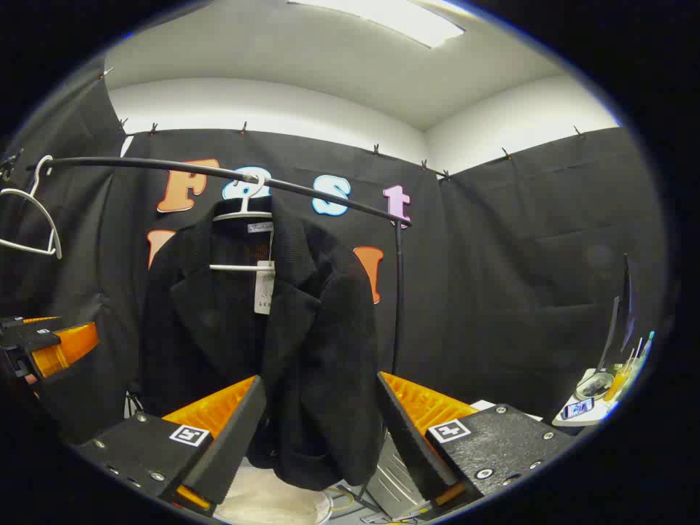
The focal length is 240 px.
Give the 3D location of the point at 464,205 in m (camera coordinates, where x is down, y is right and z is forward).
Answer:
(-0.439, 0.798, 1.428)

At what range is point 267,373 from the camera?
10.80 inches

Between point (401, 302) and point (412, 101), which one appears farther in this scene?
point (412, 101)

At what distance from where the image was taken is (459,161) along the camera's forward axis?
1.994 meters

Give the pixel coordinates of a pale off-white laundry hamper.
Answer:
(270,503)

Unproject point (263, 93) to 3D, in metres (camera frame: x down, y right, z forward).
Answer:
(-1.750, -0.688, 1.476)

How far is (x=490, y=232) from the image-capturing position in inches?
49.11

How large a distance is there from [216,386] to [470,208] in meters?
1.639

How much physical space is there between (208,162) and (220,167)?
81 millimetres

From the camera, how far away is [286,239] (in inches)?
13.31

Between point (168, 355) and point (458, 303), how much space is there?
1.472 m

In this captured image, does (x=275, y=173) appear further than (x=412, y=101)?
No

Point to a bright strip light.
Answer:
(386, 18)

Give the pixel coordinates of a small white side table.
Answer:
(583, 415)

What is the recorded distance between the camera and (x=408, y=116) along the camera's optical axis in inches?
87.09

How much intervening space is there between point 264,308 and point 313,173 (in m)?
1.022

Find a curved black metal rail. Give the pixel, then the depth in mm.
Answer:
(211,171), 336 mm

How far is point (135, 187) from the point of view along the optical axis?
74.1cm

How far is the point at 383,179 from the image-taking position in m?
1.355

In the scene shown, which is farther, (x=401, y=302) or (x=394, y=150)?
(x=394, y=150)

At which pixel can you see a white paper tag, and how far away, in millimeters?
(264, 288), 364 millimeters

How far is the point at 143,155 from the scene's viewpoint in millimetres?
758

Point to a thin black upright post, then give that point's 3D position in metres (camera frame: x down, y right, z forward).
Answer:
(399,292), at (0.088, 0.135, 0.613)
